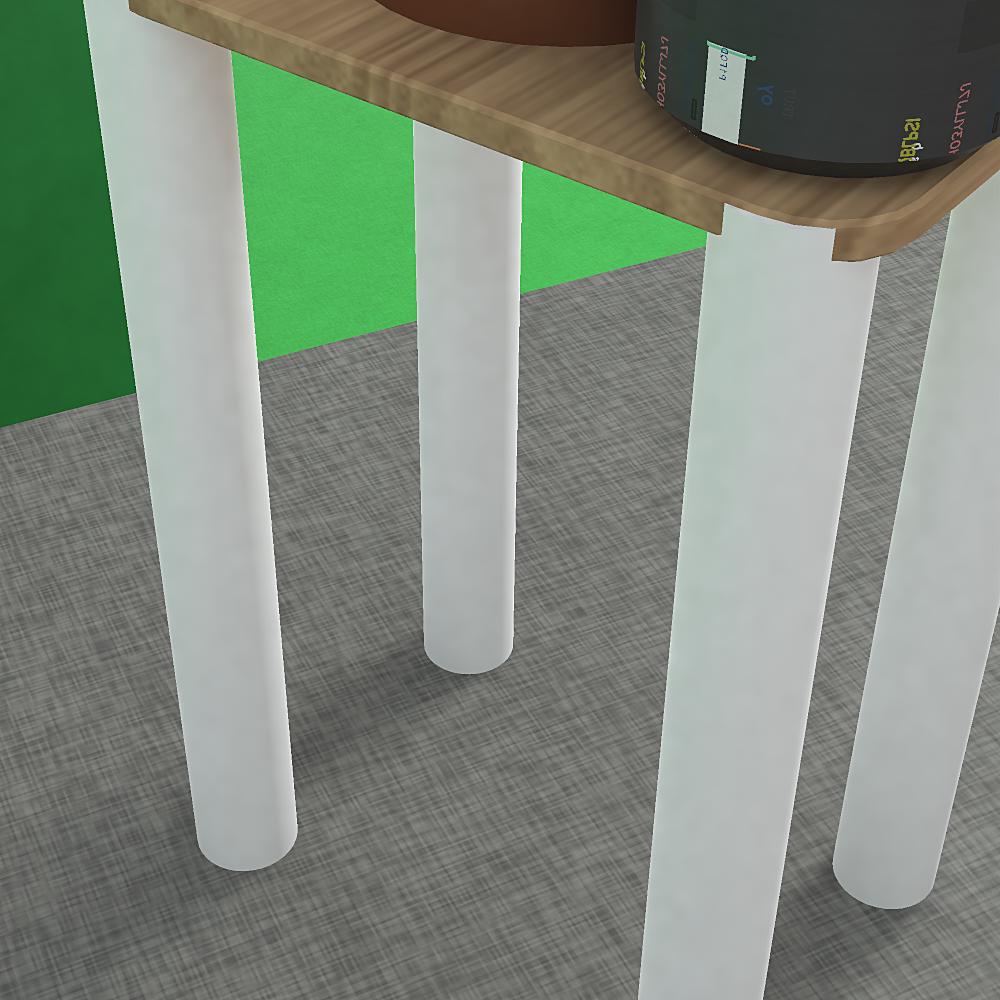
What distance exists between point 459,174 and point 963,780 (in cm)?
24.0

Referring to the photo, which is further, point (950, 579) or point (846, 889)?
point (846, 889)

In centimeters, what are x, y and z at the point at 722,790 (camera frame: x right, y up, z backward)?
(4.5, -5.9, -37.7)

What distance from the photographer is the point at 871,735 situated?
0.49m

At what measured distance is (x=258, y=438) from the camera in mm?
452

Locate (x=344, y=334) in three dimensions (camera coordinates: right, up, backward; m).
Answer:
(-0.183, 0.194, -2.194)

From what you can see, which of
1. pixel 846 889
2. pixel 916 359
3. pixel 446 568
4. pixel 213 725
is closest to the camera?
pixel 213 725

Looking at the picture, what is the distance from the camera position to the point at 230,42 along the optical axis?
0.36 metres

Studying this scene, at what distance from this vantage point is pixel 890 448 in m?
0.70

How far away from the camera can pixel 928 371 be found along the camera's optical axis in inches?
16.79

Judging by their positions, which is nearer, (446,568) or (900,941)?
(900,941)

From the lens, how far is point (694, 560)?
34.8 cm

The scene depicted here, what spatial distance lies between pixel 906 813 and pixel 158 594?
0.26m

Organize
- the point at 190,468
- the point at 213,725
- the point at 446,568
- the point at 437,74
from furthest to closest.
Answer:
the point at 446,568 > the point at 213,725 > the point at 190,468 > the point at 437,74

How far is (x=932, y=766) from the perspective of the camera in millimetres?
490

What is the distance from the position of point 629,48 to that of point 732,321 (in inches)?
2.55

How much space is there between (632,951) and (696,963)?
0.10 m

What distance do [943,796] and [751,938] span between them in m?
0.11

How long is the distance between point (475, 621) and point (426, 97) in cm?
27.5

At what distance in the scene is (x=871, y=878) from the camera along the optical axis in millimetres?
521

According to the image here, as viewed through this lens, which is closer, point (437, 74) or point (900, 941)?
point (437, 74)

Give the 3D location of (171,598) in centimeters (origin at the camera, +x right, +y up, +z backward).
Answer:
(-8.4, -2.5, -47.7)

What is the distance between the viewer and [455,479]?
0.55 metres
